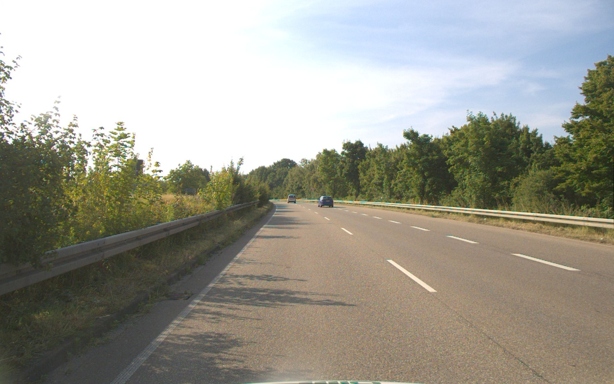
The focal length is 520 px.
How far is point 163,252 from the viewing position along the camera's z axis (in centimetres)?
1163

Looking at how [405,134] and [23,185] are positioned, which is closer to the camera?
[23,185]

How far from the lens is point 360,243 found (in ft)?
54.9

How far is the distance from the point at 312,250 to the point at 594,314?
8581 millimetres

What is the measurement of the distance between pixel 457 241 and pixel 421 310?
11.5 m

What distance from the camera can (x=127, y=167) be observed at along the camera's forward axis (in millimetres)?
9544

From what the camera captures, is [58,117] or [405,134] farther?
[405,134]

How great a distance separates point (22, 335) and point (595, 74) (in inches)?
1218

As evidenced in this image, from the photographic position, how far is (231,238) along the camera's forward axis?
55.4 ft

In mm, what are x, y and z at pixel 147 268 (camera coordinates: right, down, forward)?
(-2938, 1366, 9250)

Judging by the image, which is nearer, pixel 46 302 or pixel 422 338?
pixel 422 338

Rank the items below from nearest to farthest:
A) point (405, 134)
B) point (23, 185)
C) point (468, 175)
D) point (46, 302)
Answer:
point (23, 185) < point (46, 302) < point (468, 175) < point (405, 134)

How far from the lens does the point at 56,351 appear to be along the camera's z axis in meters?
4.67

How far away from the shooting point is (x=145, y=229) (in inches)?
408

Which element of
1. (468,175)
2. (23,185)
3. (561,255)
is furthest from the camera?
(468,175)

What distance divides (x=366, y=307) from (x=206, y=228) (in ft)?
35.5

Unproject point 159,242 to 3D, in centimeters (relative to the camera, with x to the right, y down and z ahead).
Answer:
(-328, 109, 1107)

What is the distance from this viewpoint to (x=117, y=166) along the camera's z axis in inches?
362

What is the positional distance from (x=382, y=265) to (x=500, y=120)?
36092 millimetres

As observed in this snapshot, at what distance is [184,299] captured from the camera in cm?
786

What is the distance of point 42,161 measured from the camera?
4419 mm

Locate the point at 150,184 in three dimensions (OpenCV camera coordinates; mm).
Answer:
(-3316, -95, 10590)

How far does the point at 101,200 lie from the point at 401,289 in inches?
204
